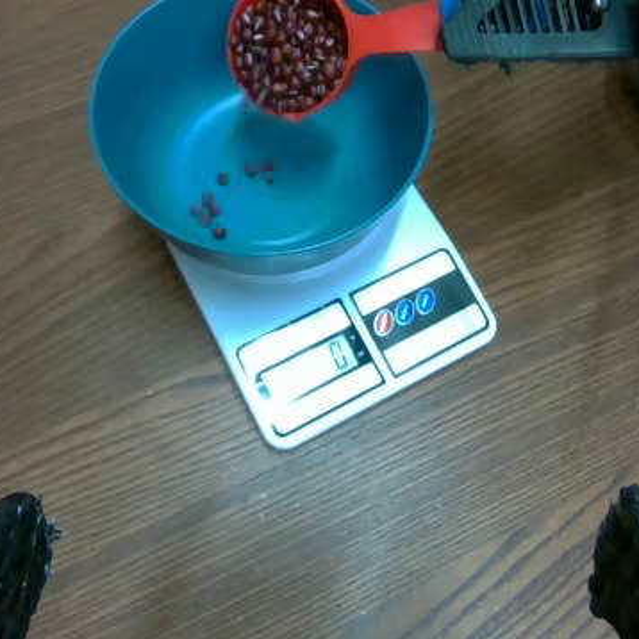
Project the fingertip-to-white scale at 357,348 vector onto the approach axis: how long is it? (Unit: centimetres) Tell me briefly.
Approximately 22.1 cm.

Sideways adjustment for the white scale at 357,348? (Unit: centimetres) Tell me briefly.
From here, 1.4 cm right.

